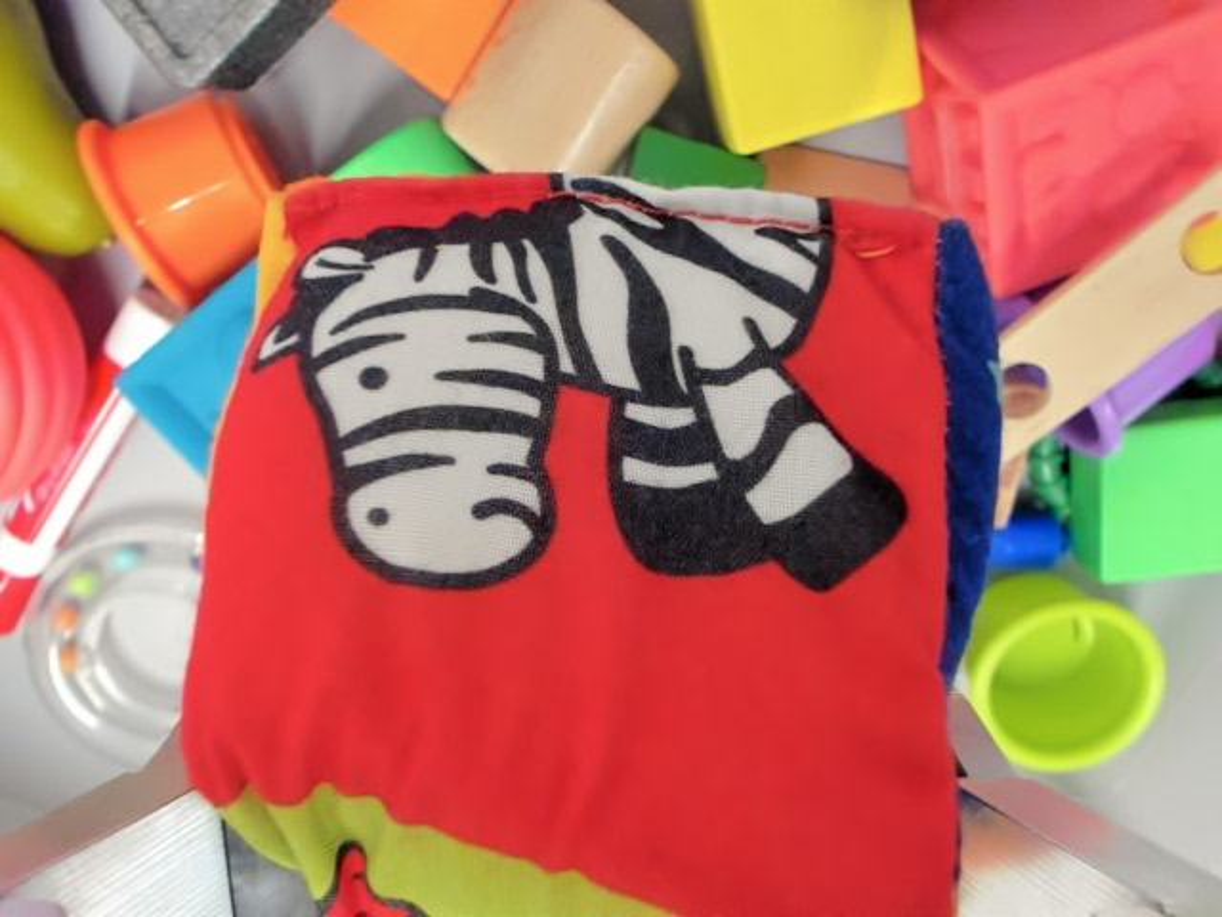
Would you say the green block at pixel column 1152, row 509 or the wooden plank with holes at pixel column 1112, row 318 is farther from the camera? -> the green block
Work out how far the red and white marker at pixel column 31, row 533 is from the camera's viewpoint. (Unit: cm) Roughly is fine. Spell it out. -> twenty-eight centimetres
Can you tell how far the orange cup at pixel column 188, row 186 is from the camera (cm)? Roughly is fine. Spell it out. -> twenty-three centimetres
